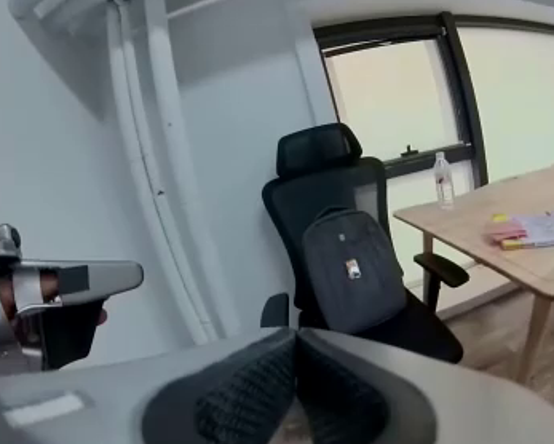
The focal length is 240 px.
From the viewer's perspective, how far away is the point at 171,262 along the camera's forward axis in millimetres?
975

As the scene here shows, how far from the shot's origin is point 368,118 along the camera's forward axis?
1278mm

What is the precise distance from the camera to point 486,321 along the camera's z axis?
1.068m

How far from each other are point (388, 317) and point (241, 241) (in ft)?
2.406

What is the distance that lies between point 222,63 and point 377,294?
1182 mm

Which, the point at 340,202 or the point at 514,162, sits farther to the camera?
the point at 514,162

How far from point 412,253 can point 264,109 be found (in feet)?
4.074

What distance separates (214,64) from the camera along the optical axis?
0.981 metres

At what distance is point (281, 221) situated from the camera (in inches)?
39.98

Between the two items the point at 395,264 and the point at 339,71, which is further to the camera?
the point at 339,71

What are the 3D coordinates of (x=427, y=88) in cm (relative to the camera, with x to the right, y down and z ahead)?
(92.2, -82.7, 120.6)

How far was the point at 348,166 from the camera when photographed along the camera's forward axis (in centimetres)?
97.5

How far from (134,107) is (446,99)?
1.718m

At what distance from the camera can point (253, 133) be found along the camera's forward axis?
104.9cm

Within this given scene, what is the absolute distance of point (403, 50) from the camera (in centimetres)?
115.0

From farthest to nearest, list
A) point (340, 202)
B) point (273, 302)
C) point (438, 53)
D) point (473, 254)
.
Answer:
point (438, 53) → point (340, 202) → point (273, 302) → point (473, 254)

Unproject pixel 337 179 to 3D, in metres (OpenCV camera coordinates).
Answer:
(0.255, -0.178, 0.984)

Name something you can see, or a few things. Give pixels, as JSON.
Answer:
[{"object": "window", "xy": [463, 106]}]
